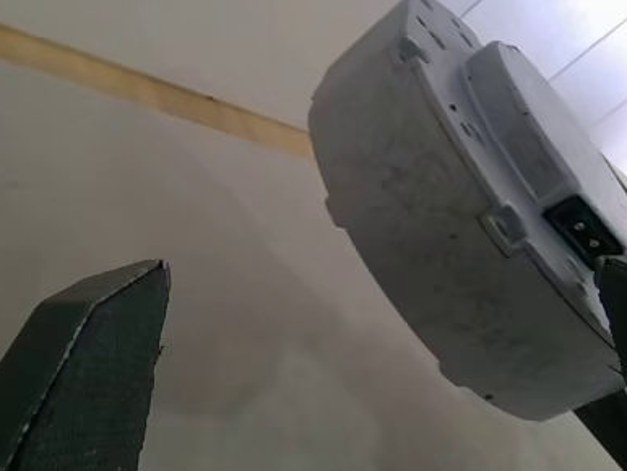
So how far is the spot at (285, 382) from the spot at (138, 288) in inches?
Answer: Roughly 3.0 inches in a straight line.
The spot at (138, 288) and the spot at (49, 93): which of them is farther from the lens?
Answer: It would be the spot at (49, 93).
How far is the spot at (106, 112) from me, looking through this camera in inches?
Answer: That's 6.9 inches.
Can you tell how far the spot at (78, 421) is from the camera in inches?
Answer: 2.7 inches from the camera.
